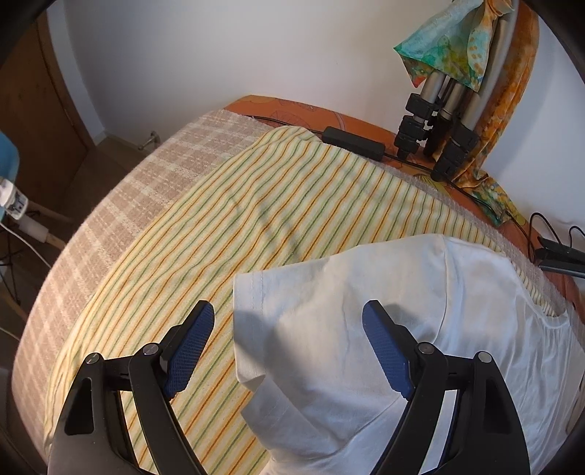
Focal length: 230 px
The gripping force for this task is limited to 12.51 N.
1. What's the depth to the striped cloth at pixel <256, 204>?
Approximately 17.2 cm
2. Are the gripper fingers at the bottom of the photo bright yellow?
No, they are black.
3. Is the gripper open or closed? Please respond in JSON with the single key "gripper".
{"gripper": "open"}
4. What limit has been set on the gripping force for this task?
12.51 N
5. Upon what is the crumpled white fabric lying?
A striped cloth.
